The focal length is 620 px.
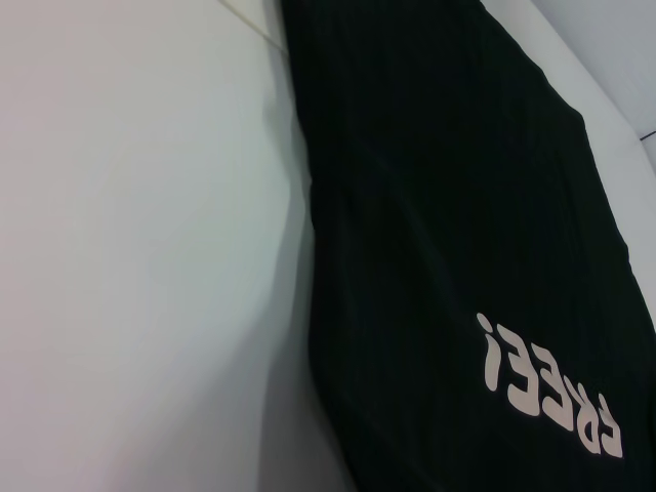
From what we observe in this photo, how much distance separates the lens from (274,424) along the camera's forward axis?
0.713ft

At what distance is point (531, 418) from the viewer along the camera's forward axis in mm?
354

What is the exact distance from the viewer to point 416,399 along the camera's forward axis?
276 millimetres

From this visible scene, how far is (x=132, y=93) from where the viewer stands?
239 millimetres

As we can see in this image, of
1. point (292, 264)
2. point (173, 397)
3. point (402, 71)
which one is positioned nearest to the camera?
point (173, 397)

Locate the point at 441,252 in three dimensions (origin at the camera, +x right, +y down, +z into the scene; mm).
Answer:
(71, 2, 365)

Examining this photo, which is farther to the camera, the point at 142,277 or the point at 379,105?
the point at 379,105

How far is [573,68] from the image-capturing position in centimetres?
94.6

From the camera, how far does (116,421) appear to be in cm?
17.6

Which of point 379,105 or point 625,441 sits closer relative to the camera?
point 379,105

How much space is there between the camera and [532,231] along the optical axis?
0.490 m

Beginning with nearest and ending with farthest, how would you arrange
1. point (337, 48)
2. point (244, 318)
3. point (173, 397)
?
point (173, 397) < point (244, 318) < point (337, 48)

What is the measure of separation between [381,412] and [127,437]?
4.35 inches

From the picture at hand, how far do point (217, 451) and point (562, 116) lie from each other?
64.1 cm

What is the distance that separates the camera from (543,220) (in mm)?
518

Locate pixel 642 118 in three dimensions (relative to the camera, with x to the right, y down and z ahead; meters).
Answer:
(0.556, -0.228, 1.090)

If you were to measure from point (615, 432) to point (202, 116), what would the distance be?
360 mm

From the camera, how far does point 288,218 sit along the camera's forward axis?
275 millimetres

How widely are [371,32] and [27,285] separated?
12.24 inches

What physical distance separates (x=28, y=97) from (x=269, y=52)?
150mm

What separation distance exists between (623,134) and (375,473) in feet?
3.106

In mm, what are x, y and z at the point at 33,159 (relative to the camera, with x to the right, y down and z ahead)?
(-88, -28, 194)

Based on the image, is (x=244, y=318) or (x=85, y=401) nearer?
(x=85, y=401)
